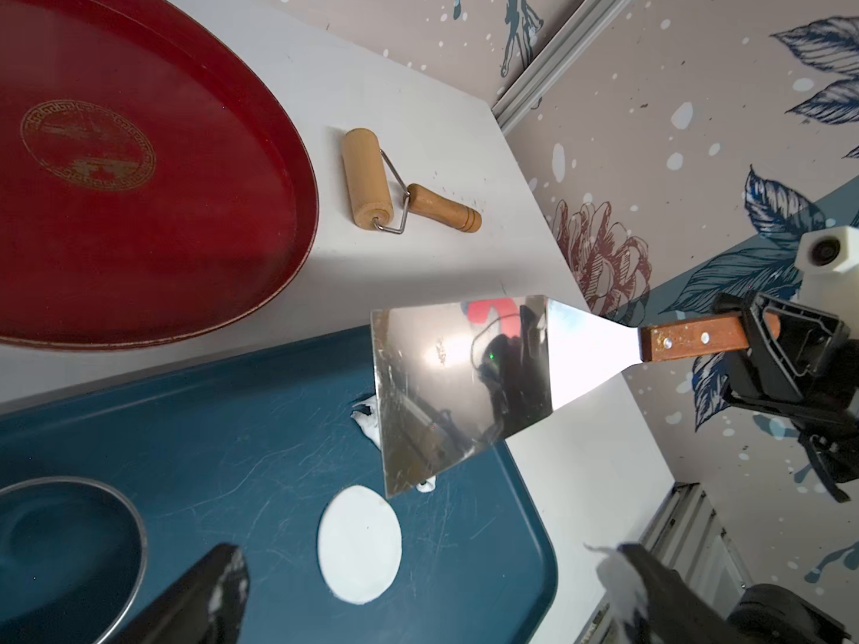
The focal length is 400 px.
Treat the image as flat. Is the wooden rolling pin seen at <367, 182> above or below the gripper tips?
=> In the image, the wooden rolling pin seen at <367, 182> is above the gripper tips.
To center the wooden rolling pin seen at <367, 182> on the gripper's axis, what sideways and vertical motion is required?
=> Move the gripper 2.5 inches left and 1.4 inches up.
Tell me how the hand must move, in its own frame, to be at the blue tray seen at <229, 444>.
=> Measured from the fingertips in the gripper's frame, the blue tray seen at <229, 444> lies 5.0 inches left, 3.2 inches down and 5.1 inches forward.
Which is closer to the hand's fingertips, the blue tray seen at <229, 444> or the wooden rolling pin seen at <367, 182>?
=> It would be the blue tray.
